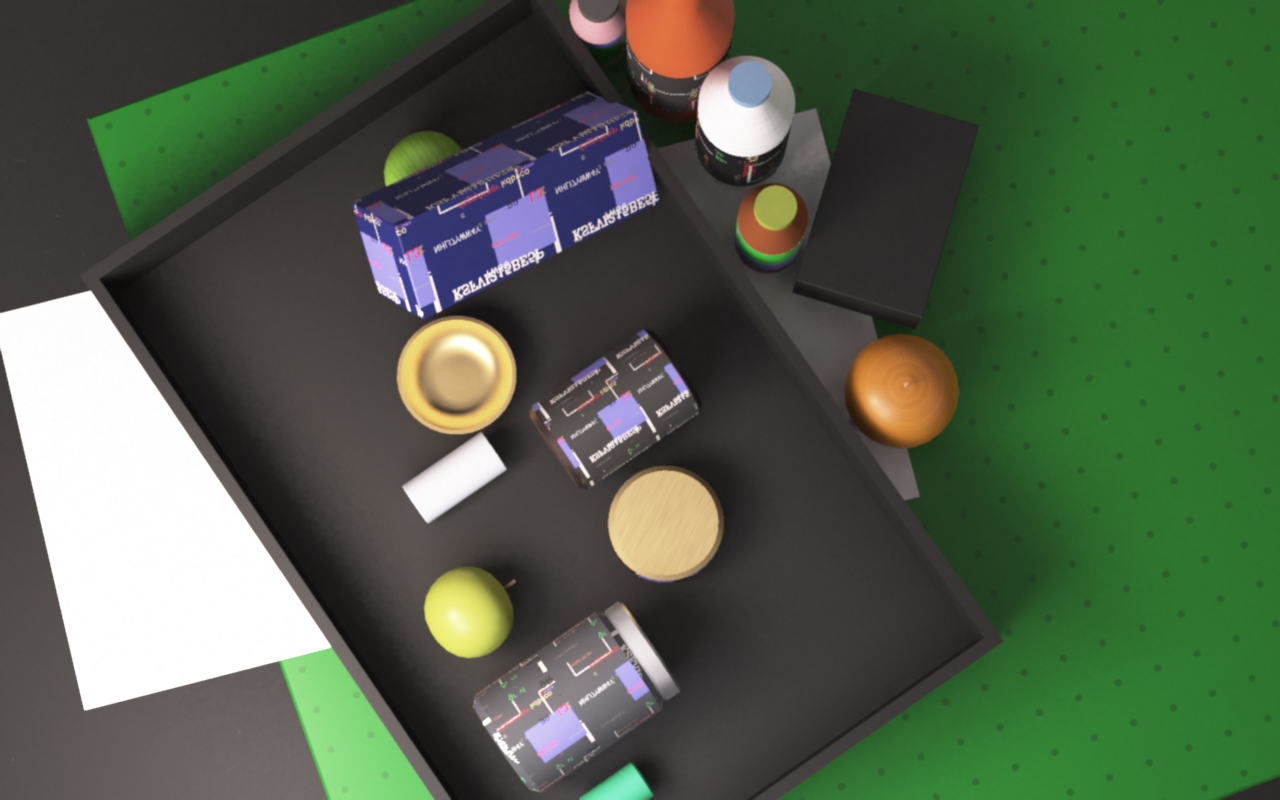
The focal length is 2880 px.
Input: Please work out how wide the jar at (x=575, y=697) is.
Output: 0.08 m
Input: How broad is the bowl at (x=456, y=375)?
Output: 0.09 m
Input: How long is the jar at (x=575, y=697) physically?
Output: 0.13 m
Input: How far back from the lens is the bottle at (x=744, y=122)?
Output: 2.01 m
